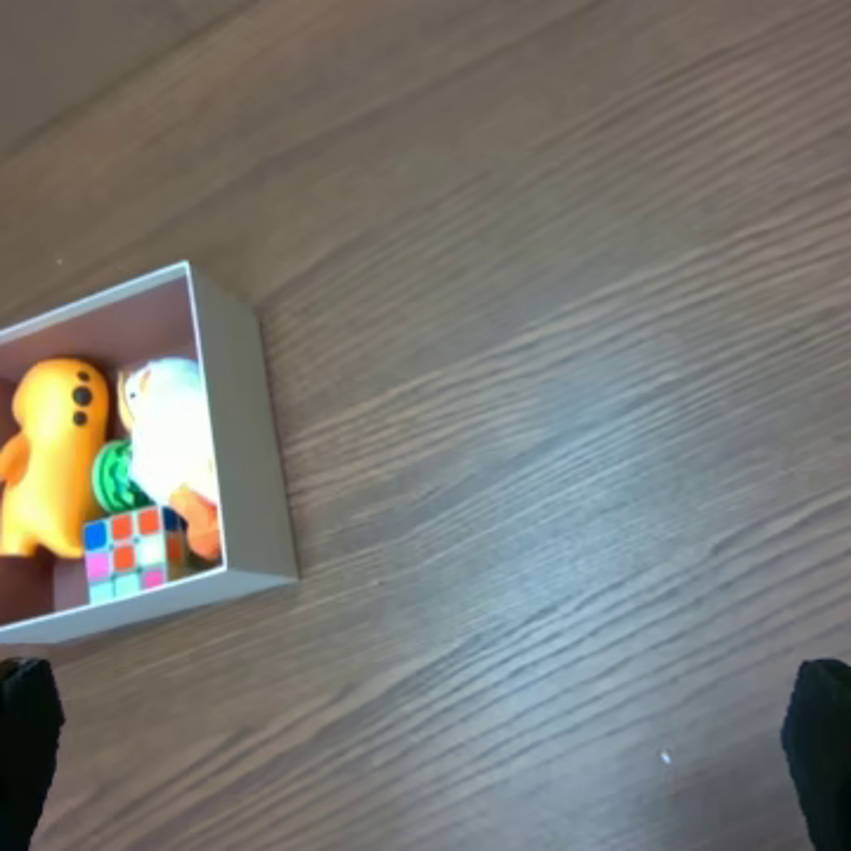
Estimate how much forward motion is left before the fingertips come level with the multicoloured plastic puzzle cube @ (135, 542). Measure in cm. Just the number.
32.0

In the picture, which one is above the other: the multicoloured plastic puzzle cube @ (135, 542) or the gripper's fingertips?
the multicoloured plastic puzzle cube @ (135, 542)

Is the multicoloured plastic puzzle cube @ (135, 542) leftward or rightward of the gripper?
left

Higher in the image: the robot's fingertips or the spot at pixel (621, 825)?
the robot's fingertips

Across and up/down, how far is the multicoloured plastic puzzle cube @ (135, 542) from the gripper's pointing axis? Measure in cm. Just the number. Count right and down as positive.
-16.8, 18.8

